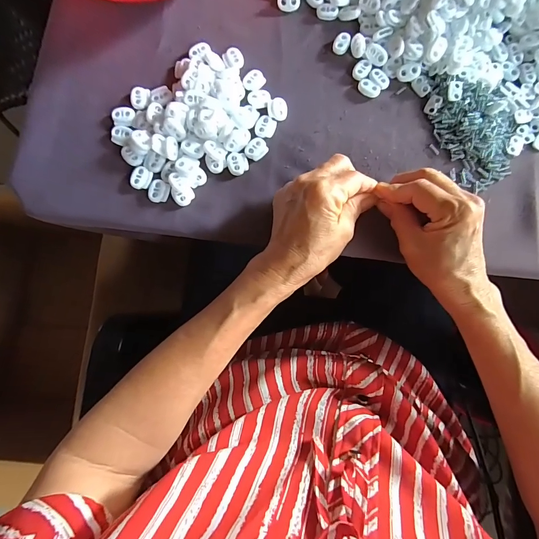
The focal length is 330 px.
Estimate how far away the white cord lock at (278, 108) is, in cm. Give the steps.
Endpoints: (277, 97), (277, 121)
True span ≈ 2.4 cm
Span in the image = 121 - 97 = 24 px
Depth = focal length * true span / span in the image = 330 * 2.4 / 24 = 33.0 cm
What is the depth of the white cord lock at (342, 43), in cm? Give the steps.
Endpoints: (341, 32), (341, 55)
True span ≈ 2.2 cm
Span in the image = 55 - 32 = 23 px
Depth = focal length * true span / span in the image = 330 * 2.2 / 23 = 31.6 cm
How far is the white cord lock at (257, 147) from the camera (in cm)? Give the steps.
Endpoints: (264, 139), (248, 158)
True span ≈ 2.4 cm
Span in the image = sqrt((264 - 248)^2 + (158 - 139)^2) = 25 px
Depth = focal length * true span / span in the image = 330 * 2.4 / 25 = 31.7 cm
